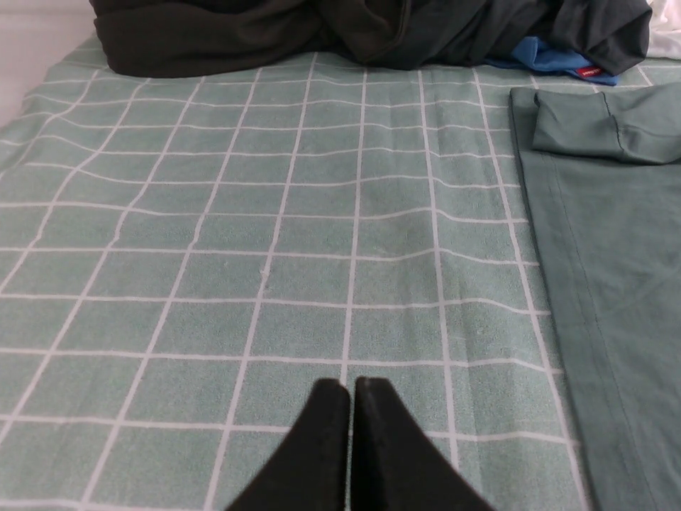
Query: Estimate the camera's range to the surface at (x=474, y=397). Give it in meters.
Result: 0.28 m
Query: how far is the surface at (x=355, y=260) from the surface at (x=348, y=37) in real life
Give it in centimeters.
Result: 28 cm
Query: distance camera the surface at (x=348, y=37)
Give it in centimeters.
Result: 56 cm
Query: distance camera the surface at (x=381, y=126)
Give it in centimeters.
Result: 49 cm
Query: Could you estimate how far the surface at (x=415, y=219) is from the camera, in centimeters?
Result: 39 cm
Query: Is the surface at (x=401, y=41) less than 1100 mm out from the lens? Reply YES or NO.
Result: YES
